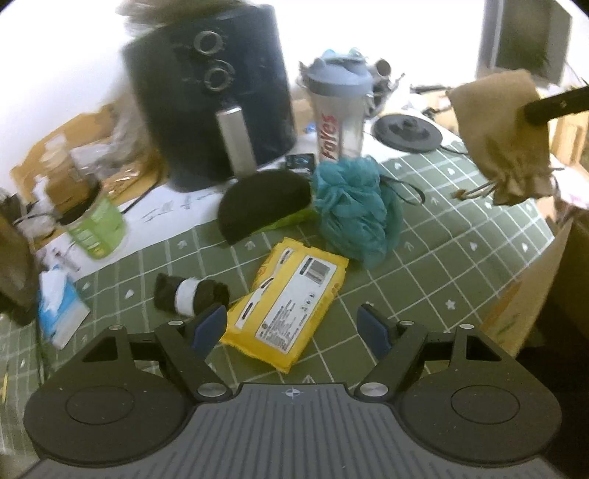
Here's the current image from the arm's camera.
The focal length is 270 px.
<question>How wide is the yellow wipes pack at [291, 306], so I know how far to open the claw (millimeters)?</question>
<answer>Roughly 82 millimeters.</answer>
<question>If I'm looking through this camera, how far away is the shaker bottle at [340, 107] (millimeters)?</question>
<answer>It's about 321 millimeters away.</answer>
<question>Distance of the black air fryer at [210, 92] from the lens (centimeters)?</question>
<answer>About 30.3 centimeters.</answer>
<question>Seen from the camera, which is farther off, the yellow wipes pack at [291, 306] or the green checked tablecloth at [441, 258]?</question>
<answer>Probably the green checked tablecloth.</answer>
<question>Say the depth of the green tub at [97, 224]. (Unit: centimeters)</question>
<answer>About 32.6 centimeters from the camera.</answer>
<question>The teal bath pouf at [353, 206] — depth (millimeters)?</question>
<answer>That's 266 millimeters.</answer>
